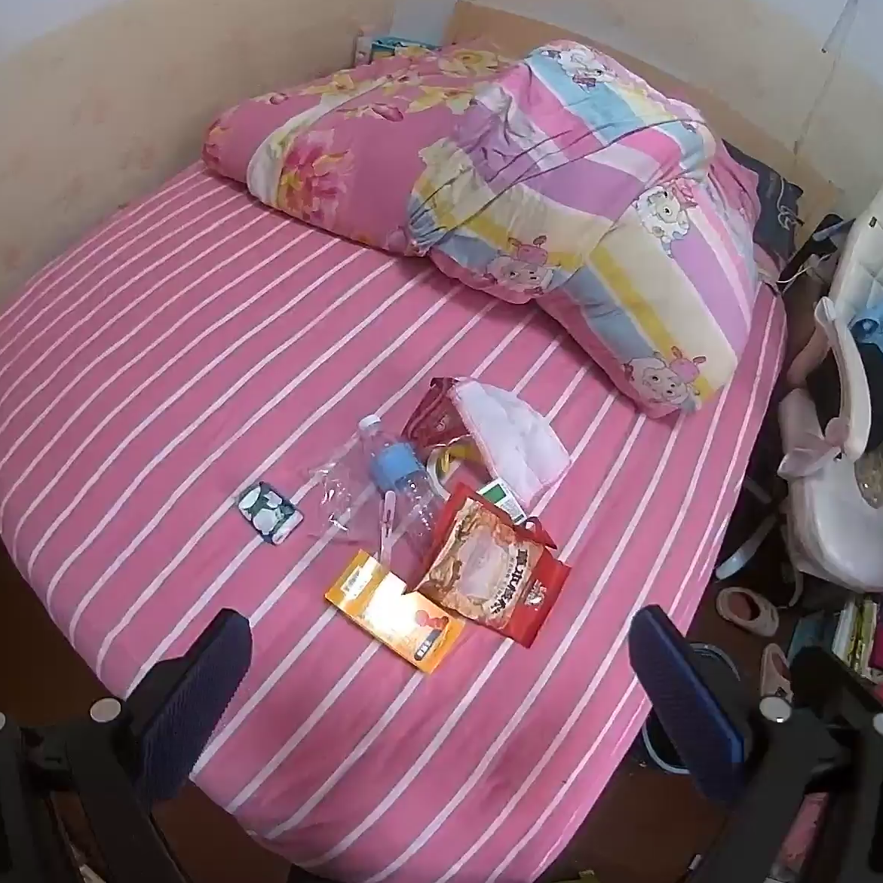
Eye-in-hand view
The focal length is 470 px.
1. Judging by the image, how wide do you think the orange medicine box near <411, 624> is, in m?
0.062 metres
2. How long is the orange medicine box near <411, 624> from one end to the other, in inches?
5.8 inches
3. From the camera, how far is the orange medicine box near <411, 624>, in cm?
49.8 centimetres
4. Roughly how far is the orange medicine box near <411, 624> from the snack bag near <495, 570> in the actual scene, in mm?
122 millimetres
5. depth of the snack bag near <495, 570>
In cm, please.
55.0 centimetres
